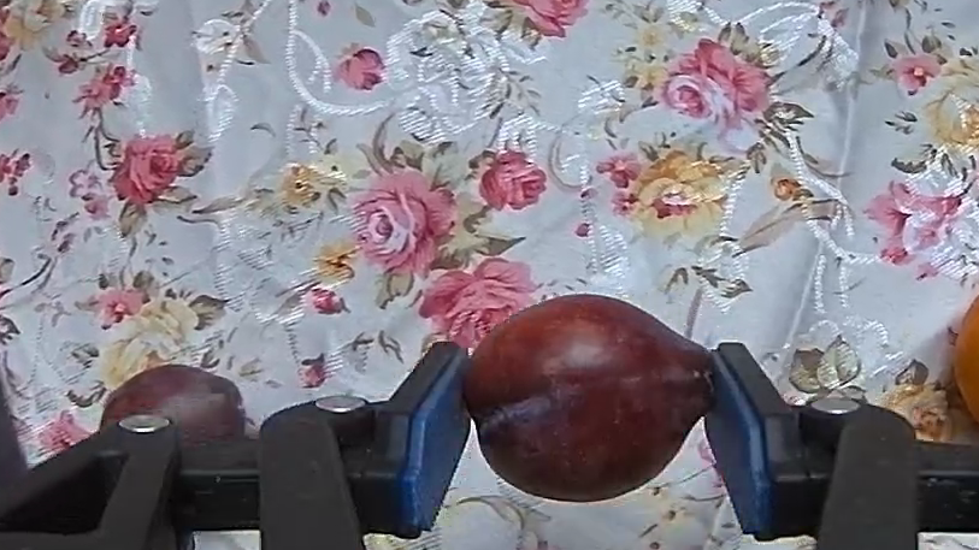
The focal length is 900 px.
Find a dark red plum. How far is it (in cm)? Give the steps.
Location: (588, 397)
Endpoints: (483, 340), (674, 457)
Apparent span = √((674 − 483)² + (457 − 340)²) = 224 px
Physical span ≈ 3.5 cm
Distance from the camera = focal length × physical span / apparent span = 900 × 3.5 / 224 = 14.1 cm
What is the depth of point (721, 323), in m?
0.219
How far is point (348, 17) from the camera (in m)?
0.251
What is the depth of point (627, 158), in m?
0.233
